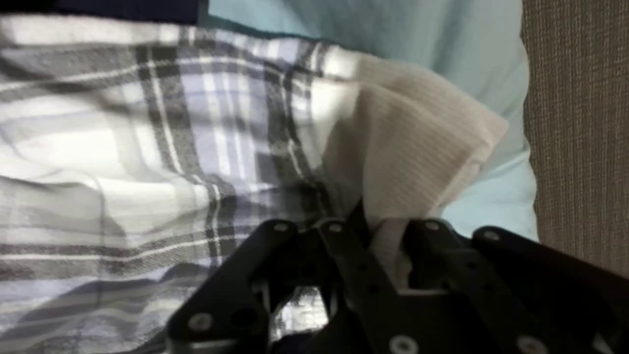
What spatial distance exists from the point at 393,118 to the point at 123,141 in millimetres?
107

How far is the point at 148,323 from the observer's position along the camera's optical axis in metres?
0.164

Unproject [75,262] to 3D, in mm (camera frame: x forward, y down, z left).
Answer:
(164, 38, 109)

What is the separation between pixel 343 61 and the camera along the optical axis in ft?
0.480

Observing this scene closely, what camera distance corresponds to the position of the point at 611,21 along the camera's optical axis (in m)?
0.887

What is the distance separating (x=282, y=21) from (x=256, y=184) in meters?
0.072

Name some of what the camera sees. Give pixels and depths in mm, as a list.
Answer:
- checked trousers [211,123]: 146 mm

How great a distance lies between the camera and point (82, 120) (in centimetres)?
13.5

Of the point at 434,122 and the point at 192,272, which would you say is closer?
the point at 434,122

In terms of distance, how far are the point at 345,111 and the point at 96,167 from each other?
107 mm

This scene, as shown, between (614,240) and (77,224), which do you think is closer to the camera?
(77,224)

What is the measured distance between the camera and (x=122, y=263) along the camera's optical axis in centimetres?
17.7

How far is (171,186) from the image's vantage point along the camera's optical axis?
0.164 meters

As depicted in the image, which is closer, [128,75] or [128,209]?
[128,75]

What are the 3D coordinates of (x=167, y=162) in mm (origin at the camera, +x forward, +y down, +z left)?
(153, -7, 64)

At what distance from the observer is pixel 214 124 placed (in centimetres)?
14.6

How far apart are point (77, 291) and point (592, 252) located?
142.3cm

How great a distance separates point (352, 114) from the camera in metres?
0.151
